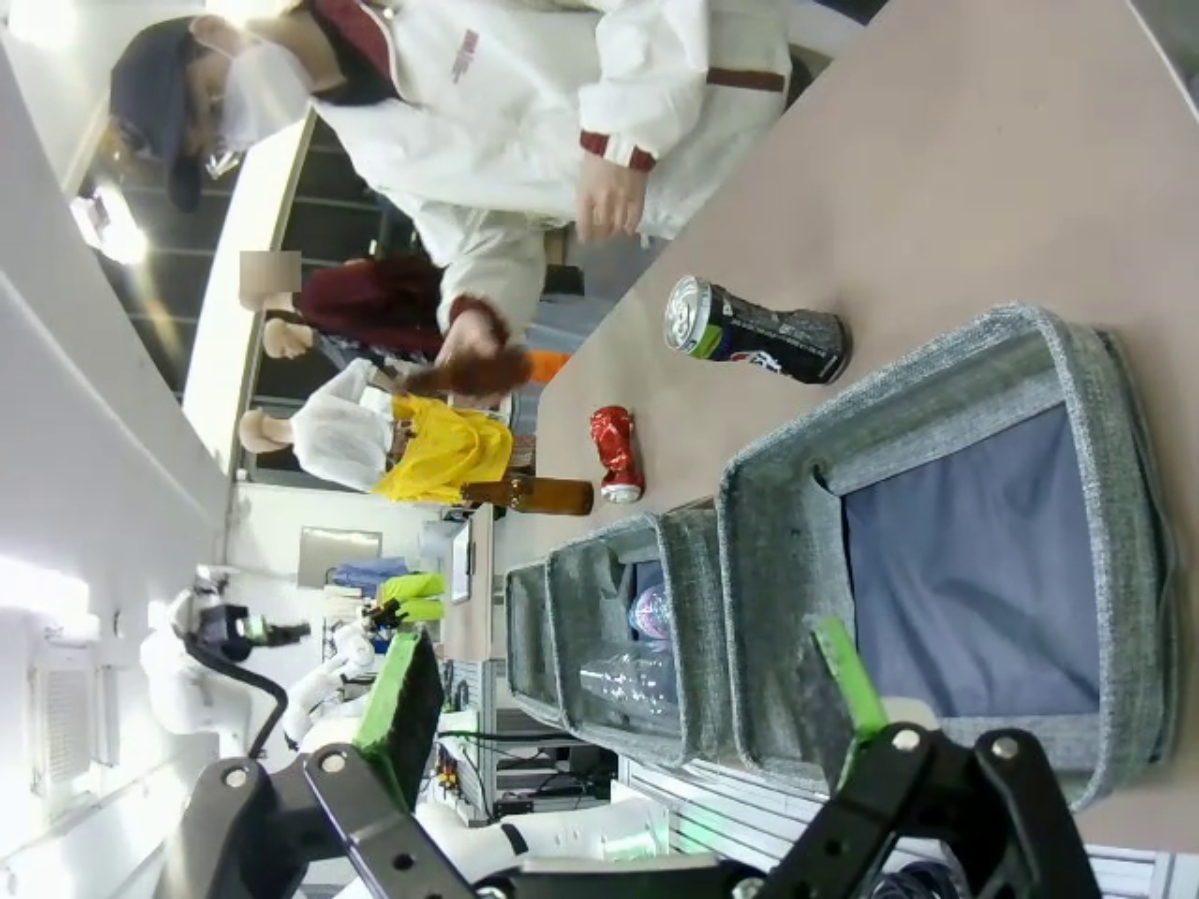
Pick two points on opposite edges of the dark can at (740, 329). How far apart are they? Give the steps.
Real span: about 14.0 cm
Endpoints: (668, 310), (849, 359)
Span in pixels = sqrt((849 - 668)^2 + (359 - 310)^2) = 188 px
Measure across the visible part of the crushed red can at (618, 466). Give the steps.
Real span: about 12.5 cm
Endpoints: (608, 406), (625, 502)
Span in pixels = sqrt((625 - 608)^2 + (502 - 406)^2) = 97 px
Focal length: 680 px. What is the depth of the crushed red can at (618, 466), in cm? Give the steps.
Distance from the camera = focal length * real span / span in pixels = 680 * 12.5 / 97 = 87.6 cm
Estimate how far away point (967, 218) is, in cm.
37.2
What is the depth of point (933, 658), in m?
0.375
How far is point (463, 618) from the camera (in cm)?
271.3
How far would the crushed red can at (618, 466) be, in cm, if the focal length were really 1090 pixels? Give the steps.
Distance from the camera = focal length * real span / span in pixels = 1090 * 12.5 / 97 = 140.5 cm
